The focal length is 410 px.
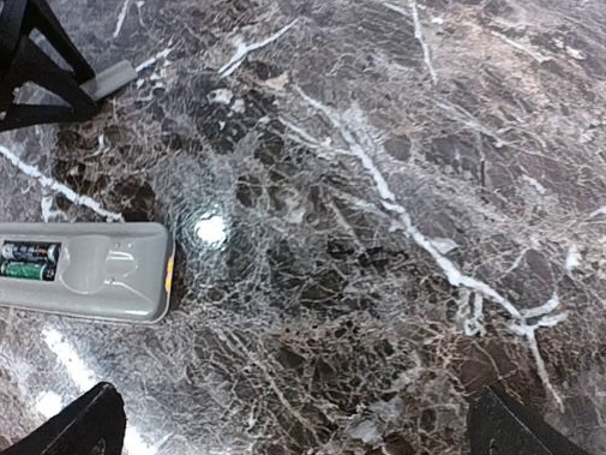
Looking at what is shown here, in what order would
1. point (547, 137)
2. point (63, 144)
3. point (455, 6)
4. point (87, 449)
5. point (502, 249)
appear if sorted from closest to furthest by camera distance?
point (87, 449) → point (502, 249) → point (547, 137) → point (63, 144) → point (455, 6)

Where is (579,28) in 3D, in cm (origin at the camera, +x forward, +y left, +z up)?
(25.1, -22.2, 15.5)

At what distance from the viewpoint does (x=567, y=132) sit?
0.707ft

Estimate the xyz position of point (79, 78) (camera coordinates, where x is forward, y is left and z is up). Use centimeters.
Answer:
(24.3, 15.5, 10.1)

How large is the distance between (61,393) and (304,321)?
134mm

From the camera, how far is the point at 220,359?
0.183 metres

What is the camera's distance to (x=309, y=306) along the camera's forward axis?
19.0 centimetres

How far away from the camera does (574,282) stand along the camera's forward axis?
0.182 m

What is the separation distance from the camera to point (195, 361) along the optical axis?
18.3 cm

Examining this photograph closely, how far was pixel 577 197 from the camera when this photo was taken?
0.200m

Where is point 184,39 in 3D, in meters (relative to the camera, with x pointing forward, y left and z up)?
(0.265, 0.085, 0.135)

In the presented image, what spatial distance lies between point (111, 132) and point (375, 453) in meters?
0.235

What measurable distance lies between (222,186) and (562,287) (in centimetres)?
18.8

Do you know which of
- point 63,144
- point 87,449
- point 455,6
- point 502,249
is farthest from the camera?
point 455,6

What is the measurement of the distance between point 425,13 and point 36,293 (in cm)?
30.5

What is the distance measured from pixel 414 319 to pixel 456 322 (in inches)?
0.81

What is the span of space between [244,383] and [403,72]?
20.0 cm

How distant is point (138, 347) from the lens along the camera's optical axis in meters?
0.187

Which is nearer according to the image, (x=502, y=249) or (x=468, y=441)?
(x=468, y=441)

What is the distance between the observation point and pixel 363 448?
6.45 inches

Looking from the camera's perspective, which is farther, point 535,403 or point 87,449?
point 535,403

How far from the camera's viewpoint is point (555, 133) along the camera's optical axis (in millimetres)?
216
